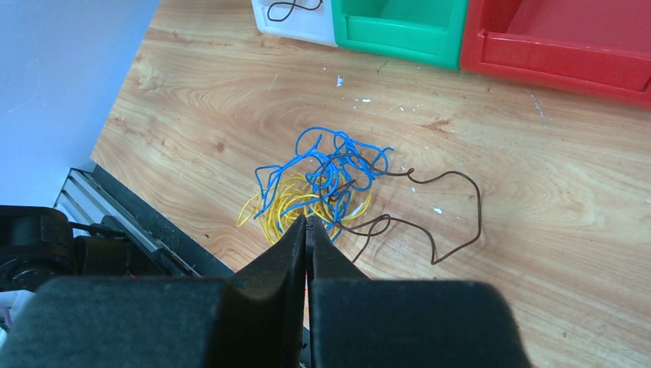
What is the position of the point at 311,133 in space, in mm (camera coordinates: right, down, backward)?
(-11, -50, -340)

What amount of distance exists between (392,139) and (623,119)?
0.504ft

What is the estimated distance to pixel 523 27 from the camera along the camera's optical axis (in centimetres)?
25.1

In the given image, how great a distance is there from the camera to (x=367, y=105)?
1.024 feet

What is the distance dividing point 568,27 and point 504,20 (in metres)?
0.043

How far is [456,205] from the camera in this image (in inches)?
9.76

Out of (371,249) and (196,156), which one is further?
(196,156)

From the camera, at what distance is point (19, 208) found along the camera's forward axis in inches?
13.70

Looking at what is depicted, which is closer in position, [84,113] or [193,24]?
[193,24]

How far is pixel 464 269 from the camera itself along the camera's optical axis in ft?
0.767

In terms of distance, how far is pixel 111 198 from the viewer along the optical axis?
0.559 metres

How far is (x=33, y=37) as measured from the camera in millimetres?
531

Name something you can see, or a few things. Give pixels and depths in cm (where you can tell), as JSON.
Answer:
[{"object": "tabletop", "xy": [537, 153], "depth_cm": 22.8}, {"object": "blue cable", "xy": [328, 154]}, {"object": "white bin", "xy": [299, 32], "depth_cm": 33.7}]

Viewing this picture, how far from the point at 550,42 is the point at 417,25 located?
0.092 meters

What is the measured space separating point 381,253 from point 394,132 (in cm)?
10.5

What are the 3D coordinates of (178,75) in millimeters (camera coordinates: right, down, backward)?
(-224, -166, -512)

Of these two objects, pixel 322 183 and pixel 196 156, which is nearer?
pixel 322 183

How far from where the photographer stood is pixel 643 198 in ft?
0.634
